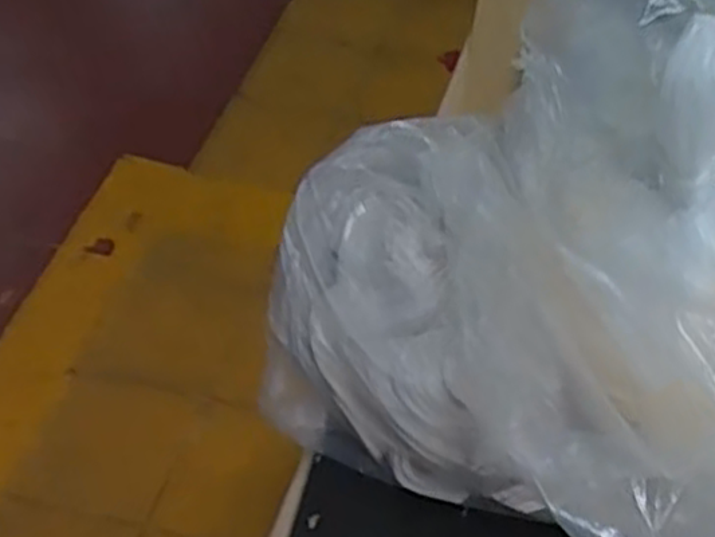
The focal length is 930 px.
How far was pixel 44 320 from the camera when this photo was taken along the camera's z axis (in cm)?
129.3

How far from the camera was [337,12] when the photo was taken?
54.77 inches

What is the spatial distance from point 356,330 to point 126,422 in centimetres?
95.6

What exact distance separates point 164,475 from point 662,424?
99.9cm

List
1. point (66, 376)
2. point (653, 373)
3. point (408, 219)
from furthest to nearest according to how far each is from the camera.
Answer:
1. point (66, 376)
2. point (408, 219)
3. point (653, 373)

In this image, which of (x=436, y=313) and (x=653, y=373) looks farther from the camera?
(x=436, y=313)

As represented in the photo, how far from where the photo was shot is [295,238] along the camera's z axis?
1.180ft

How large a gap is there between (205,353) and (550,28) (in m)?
0.961

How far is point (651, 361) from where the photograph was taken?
0.232m

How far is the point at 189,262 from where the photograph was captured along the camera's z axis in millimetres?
1311

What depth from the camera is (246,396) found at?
3.927 feet

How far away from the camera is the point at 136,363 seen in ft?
4.070

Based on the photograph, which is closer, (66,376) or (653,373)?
(653,373)

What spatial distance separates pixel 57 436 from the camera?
1210 mm

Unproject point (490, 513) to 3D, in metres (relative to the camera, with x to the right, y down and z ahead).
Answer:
(0.047, 0.088, 0.326)

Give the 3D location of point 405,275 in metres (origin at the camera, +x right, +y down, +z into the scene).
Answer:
(0.016, 0.003, 0.310)

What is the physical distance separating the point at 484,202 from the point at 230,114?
1.230 metres

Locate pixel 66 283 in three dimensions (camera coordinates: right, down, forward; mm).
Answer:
(-380, 26, 1323)

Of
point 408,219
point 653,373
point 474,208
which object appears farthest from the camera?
point 408,219

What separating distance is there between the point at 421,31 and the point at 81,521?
82.7 cm

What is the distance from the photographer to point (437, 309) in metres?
0.295

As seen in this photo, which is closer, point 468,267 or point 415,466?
point 468,267

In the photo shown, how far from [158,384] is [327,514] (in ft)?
3.037
